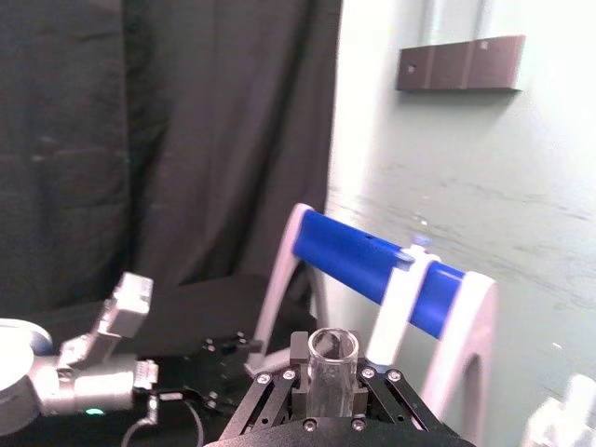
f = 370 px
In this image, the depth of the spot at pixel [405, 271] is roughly 14 in.
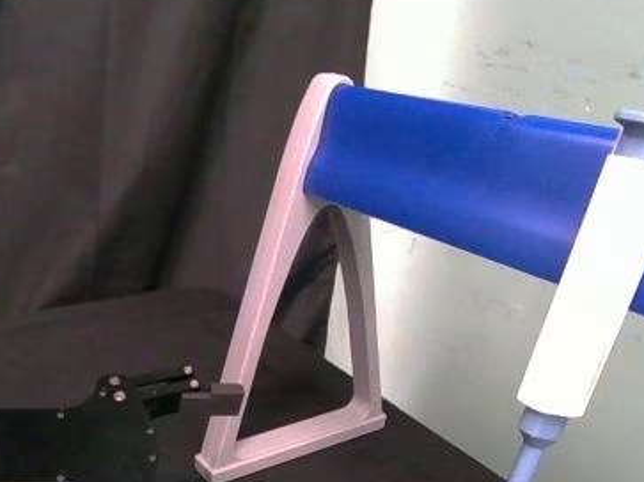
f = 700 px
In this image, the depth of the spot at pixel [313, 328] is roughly 38 in.
